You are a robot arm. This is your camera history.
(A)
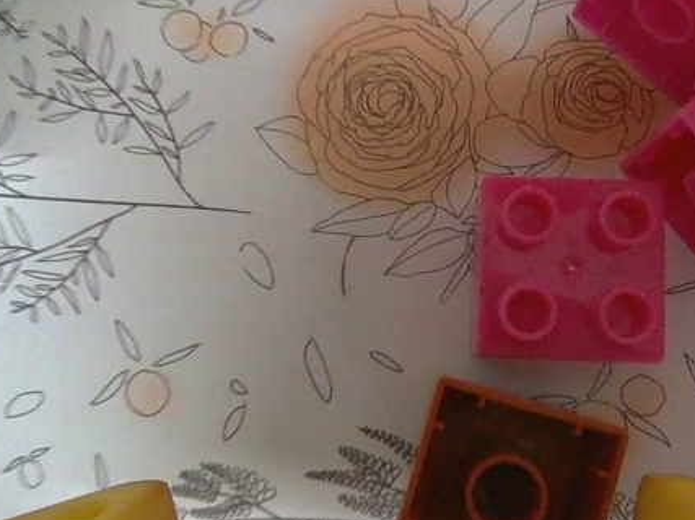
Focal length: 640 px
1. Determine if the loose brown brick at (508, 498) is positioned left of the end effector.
No.
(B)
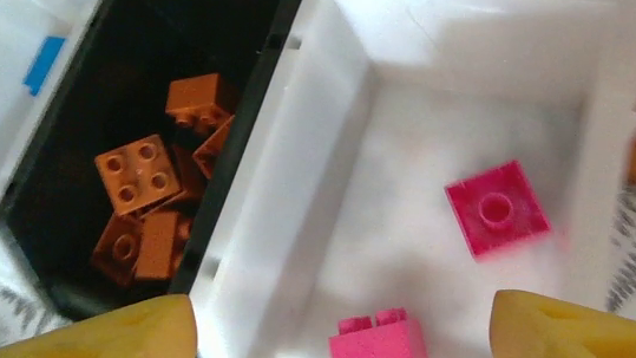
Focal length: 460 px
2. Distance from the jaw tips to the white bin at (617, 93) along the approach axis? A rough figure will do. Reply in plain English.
Measured along the approach axis, the fingertips are short of the white bin at (617, 93) by 56mm.
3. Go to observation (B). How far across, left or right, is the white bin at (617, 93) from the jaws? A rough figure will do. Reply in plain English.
Lining my fingers up with the white bin at (617, 93) takes a sideways move of 81mm to the right.
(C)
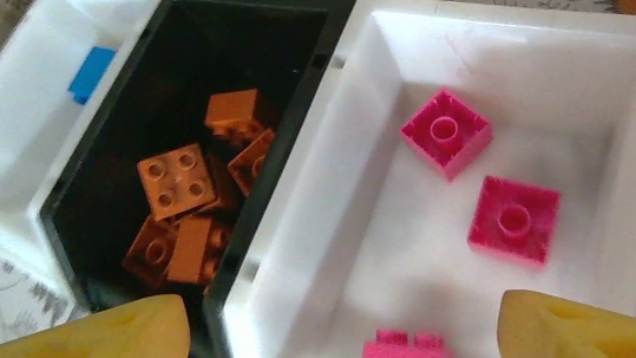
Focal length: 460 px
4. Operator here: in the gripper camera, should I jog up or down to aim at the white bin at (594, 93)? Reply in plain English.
Per the wrist feed, pointing the jaws at the white bin at (594, 93) needs a move up.
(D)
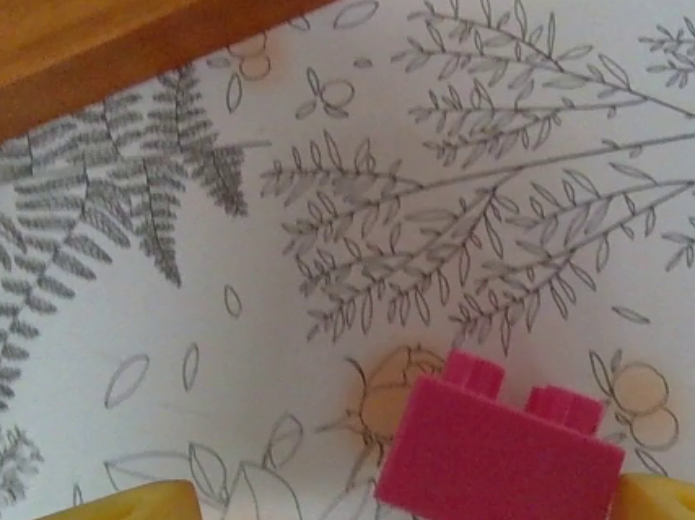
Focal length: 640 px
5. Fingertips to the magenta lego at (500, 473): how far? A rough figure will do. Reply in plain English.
The gap between the jaw tips and the magenta lego at (500, 473) is about 15mm.
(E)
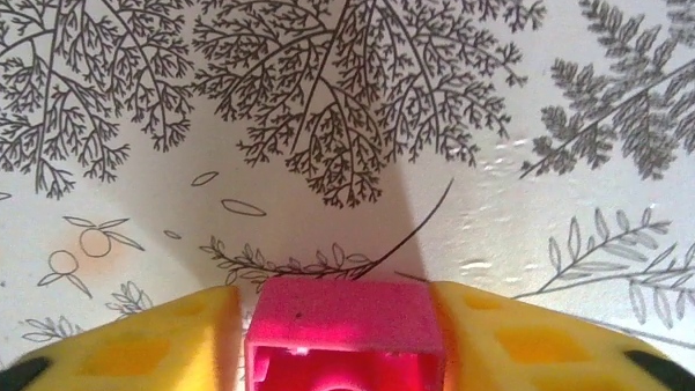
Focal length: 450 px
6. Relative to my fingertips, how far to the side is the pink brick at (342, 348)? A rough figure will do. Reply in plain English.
The left/right displacement of the pink brick at (342, 348) relative to the tool tip is 1mm to the right.
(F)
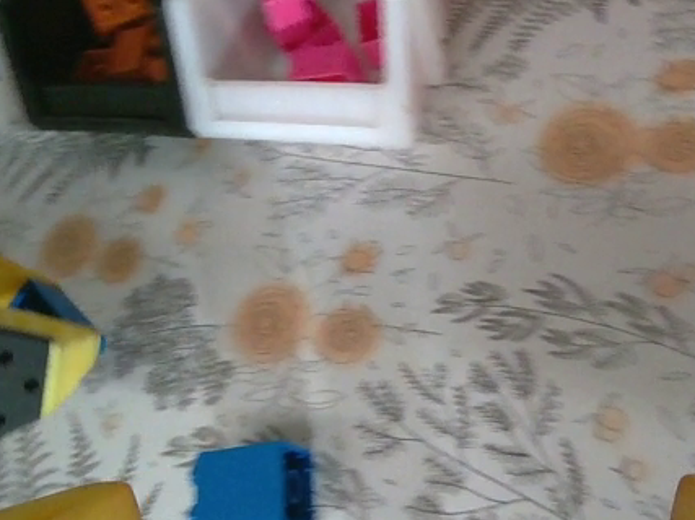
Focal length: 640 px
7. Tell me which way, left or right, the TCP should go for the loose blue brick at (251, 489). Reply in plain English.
To bring the tool in line with the loose blue brick at (251, 489), nudge it left.
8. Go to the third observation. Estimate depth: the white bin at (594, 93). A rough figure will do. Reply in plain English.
The z-distance from the camera to the white bin at (594, 93) is 184mm.
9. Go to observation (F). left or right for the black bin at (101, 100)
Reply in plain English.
The lateral correction needed for the black bin at (101, 100) is to the left.
